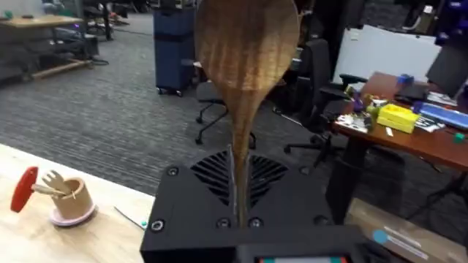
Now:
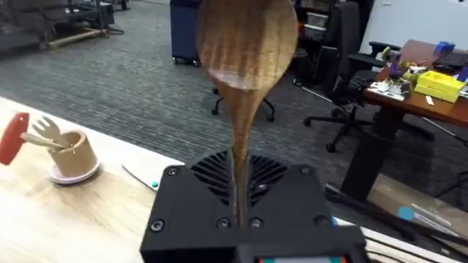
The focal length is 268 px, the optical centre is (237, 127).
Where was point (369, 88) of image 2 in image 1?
[337, 121]
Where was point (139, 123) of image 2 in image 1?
[123, 154]
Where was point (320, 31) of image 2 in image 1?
[296, 62]
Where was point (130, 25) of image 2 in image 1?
[114, 56]
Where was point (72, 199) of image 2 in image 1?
[71, 240]
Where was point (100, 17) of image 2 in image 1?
[84, 48]
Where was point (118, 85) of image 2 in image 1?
[102, 116]
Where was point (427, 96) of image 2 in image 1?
[387, 128]
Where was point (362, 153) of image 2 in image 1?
[335, 179]
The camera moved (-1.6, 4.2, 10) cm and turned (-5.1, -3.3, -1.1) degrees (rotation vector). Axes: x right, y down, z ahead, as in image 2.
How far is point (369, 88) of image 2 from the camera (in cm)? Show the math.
Match in image 1: (337, 121)
Lens distortion: small
With the camera's turn undone = (337, 121) rotated by (5.1, 3.3, 1.1) degrees = (356, 99)
Shift in x = 356 − 369 = -13 px
Pixels from centre = 356 − 237 = 119 px
Depth = (focal length × move right − pixels from centre × move ahead) ÷ shift = (268 × (-1.6) − 119 × 10) ÷ (-13) = (-428.8 − 1190) ÷ (-13) = -1618.8 ÷ (-13) = 124.5 cm
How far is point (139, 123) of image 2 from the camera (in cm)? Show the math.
Match in image 1: (123, 154)
Lens distortion: small
With the camera's turn undone = (123, 154) rotated by (5.1, 3.3, 1.1) degrees = (141, 128)
Shift in y = 128 − 123 = 5 px, too small to triangulate
Depth by eye ≈ 223.7 cm
